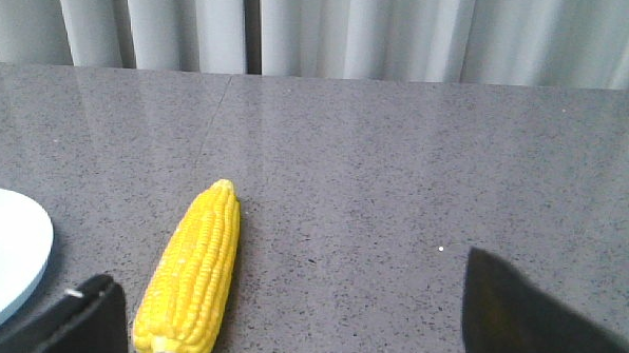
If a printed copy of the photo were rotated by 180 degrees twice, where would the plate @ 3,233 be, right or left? left
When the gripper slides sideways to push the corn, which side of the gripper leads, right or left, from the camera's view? left
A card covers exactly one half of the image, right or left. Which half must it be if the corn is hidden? left
